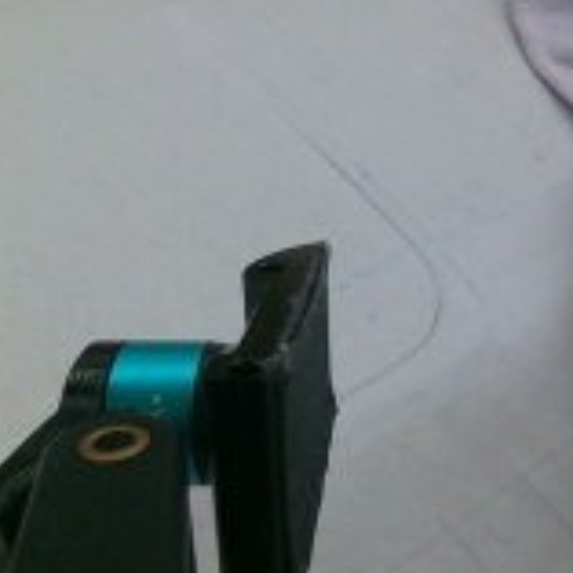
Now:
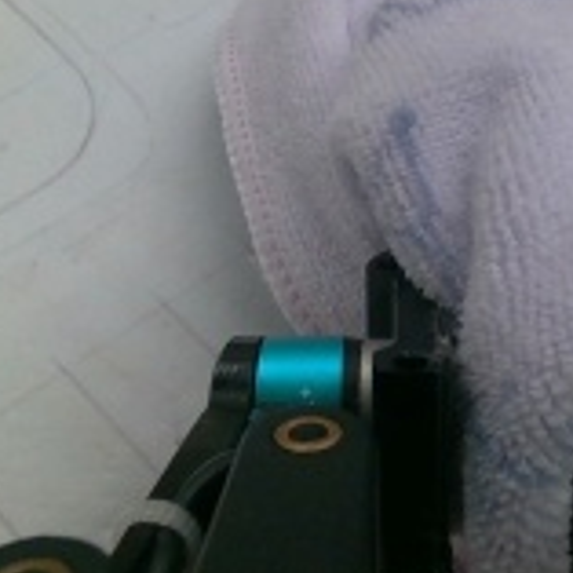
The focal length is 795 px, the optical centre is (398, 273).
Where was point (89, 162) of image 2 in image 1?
[441, 338]
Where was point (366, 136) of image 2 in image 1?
out of view
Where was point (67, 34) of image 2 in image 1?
[408, 221]
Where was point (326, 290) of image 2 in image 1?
out of view
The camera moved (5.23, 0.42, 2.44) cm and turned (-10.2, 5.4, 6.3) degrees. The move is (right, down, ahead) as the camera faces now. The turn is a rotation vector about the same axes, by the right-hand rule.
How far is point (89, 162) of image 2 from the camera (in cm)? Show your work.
In image 1: (441, 338)
Lens distortion: small
With the camera's turn undone = (441, 338) rotated by (10.2, -5.4, -6.3) degrees = (365, 195)
Disparity in x = 365 − 89 = 276 px
Pixels from centre = 365 − 398 = -33 px
Depth = (focal length × move right − pixels from centre × move ahead) / disparity = (795 × 5.23 − (-33) × 2.44) / 276 = (4157.85 − (-80.52)) / 276 = 4238.37 / 276 = 15.4 cm
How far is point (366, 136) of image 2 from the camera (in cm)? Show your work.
In image 1: out of view, so can't triangulate
Depth ≈ 9.9 cm
